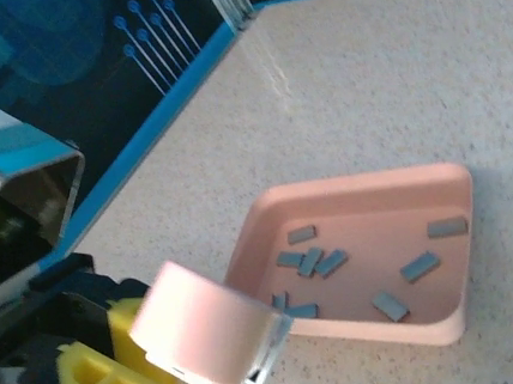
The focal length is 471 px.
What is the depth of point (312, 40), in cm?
62.5
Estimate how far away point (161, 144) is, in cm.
69.3
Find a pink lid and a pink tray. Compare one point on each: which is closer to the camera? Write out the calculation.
Pink lid: at (199, 323), depth ≈ 11.8 cm
Pink tray: at (349, 329), depth ≈ 31.9 cm
Depths: 11.8 < 31.9
Answer: pink lid
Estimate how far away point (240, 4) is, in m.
0.833
